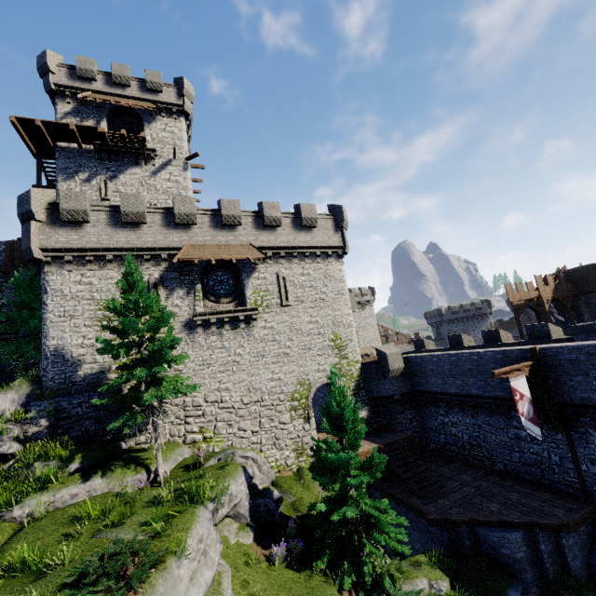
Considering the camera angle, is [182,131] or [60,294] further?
[182,131]

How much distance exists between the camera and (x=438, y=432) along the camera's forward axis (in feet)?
69.9

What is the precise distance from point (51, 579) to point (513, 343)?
24.0 m

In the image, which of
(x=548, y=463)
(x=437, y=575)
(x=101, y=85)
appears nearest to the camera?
(x=437, y=575)

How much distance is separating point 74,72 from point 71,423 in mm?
27539

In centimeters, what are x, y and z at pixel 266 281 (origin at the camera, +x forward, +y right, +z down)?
(2142, -224, -117)

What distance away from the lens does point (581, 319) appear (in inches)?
1298

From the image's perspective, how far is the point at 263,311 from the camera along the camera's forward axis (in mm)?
20828

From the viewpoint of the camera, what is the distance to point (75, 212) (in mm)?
17094

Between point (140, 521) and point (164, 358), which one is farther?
point (164, 358)

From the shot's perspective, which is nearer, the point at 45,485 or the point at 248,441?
the point at 45,485

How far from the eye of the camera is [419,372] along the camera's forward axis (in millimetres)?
21828

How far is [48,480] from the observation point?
39.8 ft

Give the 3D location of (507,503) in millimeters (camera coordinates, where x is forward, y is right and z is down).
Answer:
(14297, 10075, 9851)

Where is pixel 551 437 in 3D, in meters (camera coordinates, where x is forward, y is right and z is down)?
(14.80, 12.60, 6.91)

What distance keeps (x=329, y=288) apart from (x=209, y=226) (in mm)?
9819

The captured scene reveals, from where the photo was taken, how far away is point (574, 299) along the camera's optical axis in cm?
3353

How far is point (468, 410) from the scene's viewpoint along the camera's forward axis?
1891 cm

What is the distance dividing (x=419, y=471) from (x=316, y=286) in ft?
46.1

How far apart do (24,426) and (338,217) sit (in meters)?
23.0

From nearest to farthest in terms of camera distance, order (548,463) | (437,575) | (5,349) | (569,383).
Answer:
1. (437,575)
2. (569,383)
3. (548,463)
4. (5,349)

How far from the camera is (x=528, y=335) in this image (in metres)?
18.9

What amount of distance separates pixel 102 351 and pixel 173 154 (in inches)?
755
